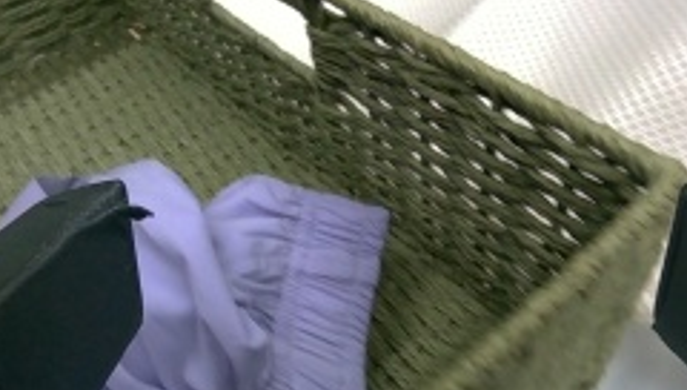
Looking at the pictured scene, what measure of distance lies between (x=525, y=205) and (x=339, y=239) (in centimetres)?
7.2

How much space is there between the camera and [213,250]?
19.5cm

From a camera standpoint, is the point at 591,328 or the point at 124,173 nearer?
the point at 591,328

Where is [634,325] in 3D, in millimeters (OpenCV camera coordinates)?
(120, 54, 249)

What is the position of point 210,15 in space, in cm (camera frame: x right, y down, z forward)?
(-6.6, -8.8, 31.8)

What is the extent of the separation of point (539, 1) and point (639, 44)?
5.0 cm

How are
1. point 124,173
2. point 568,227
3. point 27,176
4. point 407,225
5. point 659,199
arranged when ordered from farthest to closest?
point 27,176, point 407,225, point 124,173, point 568,227, point 659,199

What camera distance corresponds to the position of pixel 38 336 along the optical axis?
7.2 centimetres

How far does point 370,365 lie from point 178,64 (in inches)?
9.29

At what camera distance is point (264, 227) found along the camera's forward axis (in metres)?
0.225

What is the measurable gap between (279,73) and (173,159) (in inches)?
3.41

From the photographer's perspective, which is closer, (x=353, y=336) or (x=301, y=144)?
(x=353, y=336)

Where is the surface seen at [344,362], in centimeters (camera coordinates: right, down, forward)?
(0.1, 5.6, 20.5)

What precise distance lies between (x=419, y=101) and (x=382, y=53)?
21mm

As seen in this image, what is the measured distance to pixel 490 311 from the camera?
25.2 cm

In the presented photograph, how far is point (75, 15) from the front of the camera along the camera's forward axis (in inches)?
15.91

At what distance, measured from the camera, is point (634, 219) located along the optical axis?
0.150 meters

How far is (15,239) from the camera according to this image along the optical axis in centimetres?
8.0

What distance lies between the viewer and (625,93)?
0.767 ft

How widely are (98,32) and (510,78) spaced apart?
32.5 cm

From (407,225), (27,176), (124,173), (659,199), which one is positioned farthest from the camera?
(27,176)

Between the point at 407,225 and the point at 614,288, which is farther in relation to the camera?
the point at 407,225

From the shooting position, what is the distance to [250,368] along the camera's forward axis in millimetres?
185
